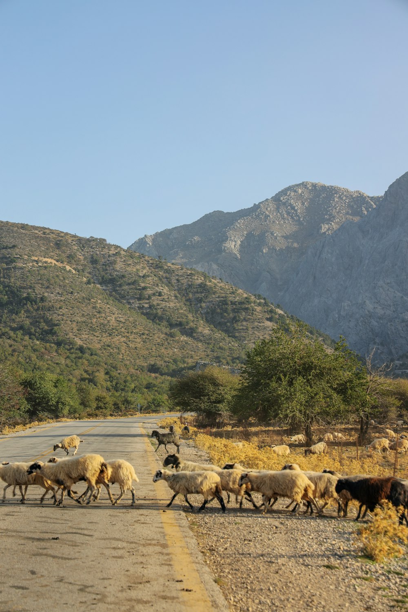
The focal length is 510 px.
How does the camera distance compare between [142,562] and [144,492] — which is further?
[144,492]

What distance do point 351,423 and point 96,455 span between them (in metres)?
43.2

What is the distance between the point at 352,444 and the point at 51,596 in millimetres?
30355

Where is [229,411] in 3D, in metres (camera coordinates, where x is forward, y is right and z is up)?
(48.28, 2.44, -10.08)

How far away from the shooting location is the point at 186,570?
6.52 metres

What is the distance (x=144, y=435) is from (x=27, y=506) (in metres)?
25.1

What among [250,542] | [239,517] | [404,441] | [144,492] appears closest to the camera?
[250,542]

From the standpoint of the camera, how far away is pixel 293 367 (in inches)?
1278

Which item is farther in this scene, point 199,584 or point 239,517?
point 239,517

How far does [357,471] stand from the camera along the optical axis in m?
16.3

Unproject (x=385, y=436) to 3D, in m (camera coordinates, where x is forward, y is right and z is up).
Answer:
(35.06, 12.58, -9.07)

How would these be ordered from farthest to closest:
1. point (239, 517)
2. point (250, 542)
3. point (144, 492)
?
point (144, 492) > point (239, 517) > point (250, 542)

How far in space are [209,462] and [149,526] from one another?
9.92 metres

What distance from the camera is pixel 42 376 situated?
6359cm

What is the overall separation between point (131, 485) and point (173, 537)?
3.61 metres

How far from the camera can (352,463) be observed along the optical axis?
18219 mm

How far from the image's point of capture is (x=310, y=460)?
752 inches

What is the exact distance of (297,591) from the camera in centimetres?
600

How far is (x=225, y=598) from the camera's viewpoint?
5629 mm

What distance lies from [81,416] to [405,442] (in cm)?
5727

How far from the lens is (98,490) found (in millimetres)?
12008

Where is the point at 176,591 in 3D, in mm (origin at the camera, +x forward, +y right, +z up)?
(5688, -315, -3217)

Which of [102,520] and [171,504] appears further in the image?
[171,504]
